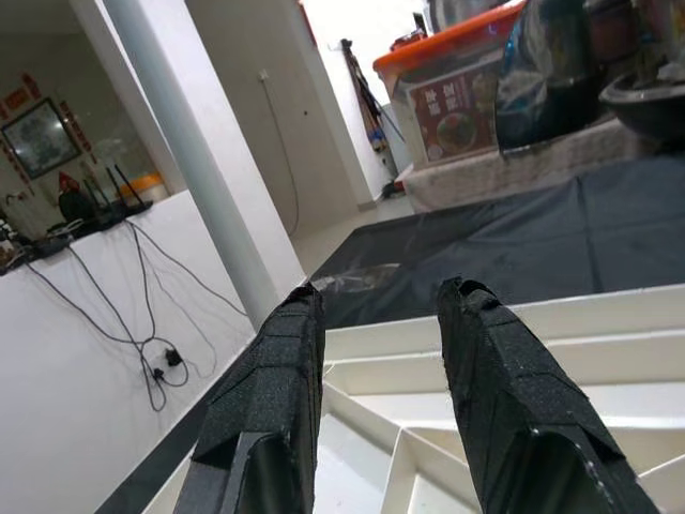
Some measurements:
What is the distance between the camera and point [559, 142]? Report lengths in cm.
Roughly 93.1 centimeters.

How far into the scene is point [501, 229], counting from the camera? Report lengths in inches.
22.9 inches or so.

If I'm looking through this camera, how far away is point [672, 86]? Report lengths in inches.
Around 24.7 inches.

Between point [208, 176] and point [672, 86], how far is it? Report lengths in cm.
67.2 centimeters or so.

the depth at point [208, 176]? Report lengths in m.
0.389 meters or so.

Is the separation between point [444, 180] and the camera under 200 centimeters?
Yes

